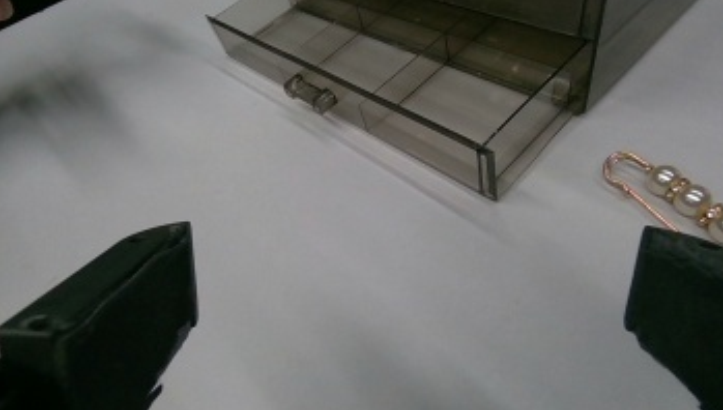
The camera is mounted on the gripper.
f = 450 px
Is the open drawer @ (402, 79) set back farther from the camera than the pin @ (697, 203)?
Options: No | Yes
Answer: Yes
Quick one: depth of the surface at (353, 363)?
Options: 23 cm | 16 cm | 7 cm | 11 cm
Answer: 16 cm
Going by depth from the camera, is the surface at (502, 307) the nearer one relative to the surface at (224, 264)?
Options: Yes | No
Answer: Yes
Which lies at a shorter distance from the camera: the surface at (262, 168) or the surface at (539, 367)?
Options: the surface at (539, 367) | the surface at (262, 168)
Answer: the surface at (539, 367)
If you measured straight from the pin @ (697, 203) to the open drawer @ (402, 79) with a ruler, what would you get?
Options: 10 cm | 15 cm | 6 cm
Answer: 15 cm
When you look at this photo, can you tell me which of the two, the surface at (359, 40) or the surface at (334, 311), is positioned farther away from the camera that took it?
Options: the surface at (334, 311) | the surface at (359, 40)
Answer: the surface at (359, 40)
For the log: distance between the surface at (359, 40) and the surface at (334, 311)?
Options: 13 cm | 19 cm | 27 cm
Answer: 19 cm
